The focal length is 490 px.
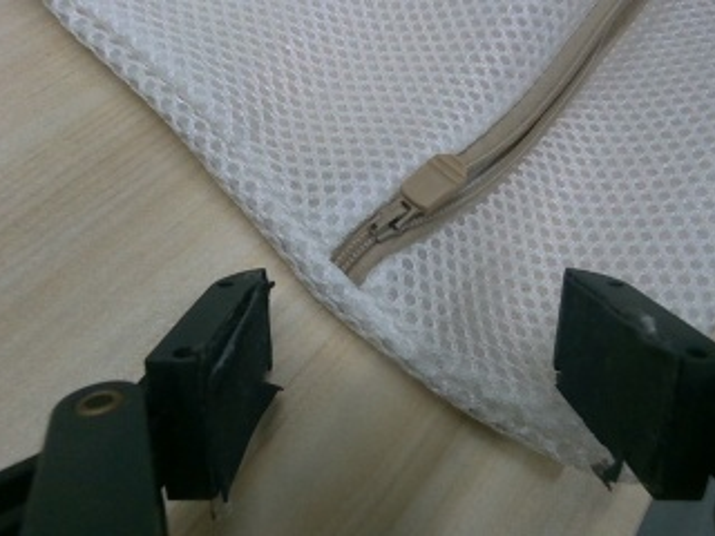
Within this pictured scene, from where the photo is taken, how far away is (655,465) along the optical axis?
64 mm

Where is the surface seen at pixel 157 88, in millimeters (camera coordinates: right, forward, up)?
(-53, 130, 48)

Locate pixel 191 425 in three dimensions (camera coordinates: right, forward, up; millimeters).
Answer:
(-23, 67, -21)

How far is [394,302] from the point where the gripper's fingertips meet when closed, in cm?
1.0

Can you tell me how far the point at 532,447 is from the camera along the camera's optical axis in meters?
0.11

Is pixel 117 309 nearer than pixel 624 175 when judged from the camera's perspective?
Yes

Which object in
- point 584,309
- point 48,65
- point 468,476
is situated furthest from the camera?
point 48,65

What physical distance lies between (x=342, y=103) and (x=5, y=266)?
0.09 meters

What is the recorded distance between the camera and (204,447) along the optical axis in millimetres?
67

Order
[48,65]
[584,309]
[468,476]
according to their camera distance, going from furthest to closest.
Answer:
[48,65]
[468,476]
[584,309]

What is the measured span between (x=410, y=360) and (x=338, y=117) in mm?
72

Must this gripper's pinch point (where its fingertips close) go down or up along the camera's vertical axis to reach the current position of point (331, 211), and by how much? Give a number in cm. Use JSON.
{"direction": "up", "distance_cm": 2.1}

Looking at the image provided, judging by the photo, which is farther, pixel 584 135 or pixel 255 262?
pixel 584 135

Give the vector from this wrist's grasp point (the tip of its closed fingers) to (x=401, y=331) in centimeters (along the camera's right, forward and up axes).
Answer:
(-0.4, 0.5, -0.9)

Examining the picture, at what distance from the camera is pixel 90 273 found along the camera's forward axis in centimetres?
11.2

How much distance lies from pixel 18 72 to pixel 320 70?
0.263 ft

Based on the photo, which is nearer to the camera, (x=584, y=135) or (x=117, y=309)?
(x=117, y=309)

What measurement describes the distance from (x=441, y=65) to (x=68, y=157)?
0.356 feet

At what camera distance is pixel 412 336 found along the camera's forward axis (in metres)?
0.12

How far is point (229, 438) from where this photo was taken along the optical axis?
0.07 m

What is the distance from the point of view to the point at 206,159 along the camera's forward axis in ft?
0.41

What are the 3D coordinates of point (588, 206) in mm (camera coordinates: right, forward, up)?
(68, 139, 18)

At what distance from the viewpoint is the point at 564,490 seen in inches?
4.40

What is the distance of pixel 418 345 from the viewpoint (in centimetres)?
11.6

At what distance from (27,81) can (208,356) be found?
0.11 m

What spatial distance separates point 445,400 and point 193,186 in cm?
8.3

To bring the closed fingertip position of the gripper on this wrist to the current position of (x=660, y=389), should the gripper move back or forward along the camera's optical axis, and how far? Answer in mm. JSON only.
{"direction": "back", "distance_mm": 49}
